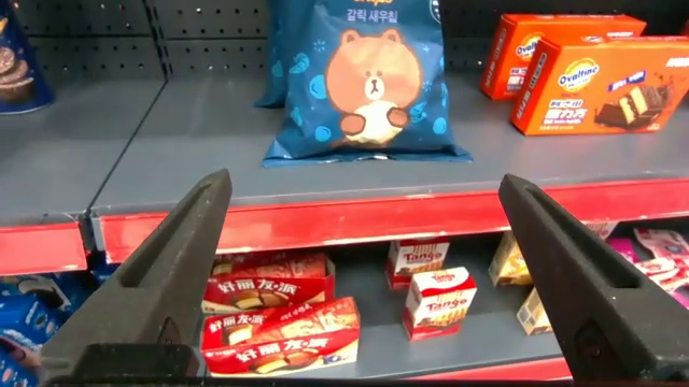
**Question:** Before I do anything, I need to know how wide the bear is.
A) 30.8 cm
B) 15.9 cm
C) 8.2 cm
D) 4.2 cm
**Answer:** C) 8.2 cm

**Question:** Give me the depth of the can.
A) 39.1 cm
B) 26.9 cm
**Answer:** A) 39.1 cm

